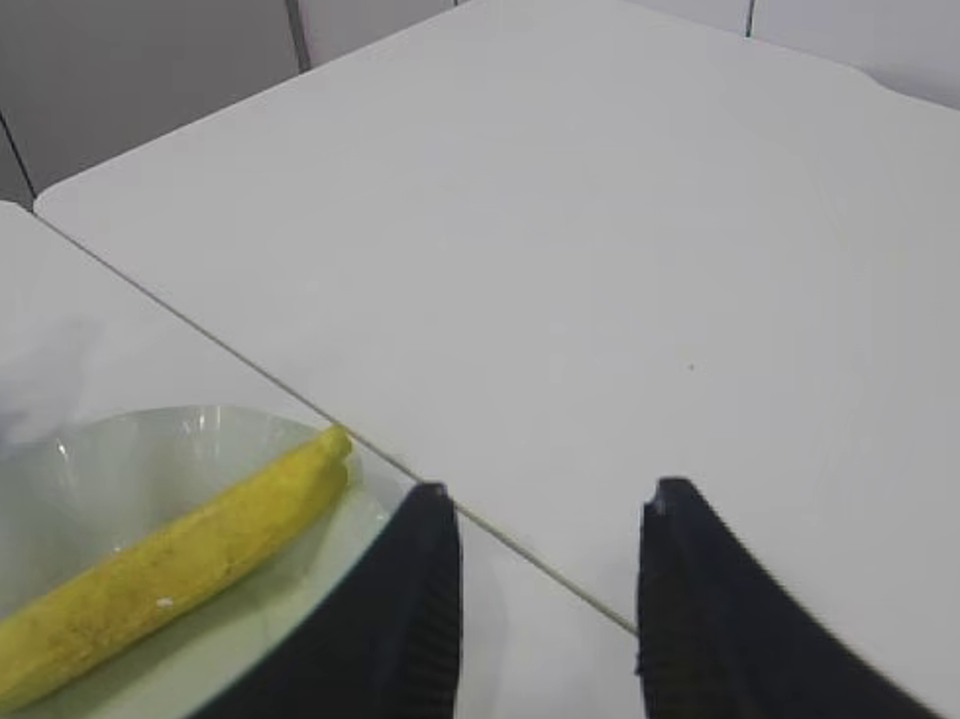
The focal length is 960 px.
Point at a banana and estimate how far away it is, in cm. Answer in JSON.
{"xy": [81, 623], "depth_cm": 40.8}
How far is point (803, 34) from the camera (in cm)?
92.4
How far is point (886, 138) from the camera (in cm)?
79.2
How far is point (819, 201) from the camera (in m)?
0.721
